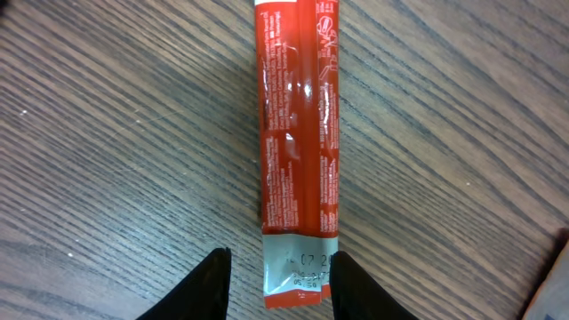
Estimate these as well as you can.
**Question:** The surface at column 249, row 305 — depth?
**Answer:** Roughly 5 inches

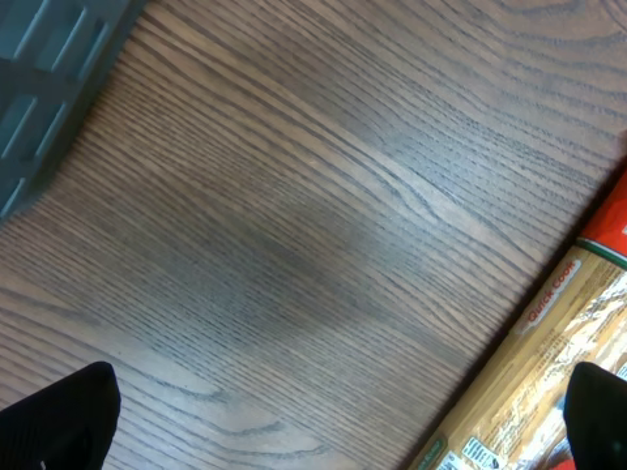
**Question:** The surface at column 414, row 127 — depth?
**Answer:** Roughly 9 inches

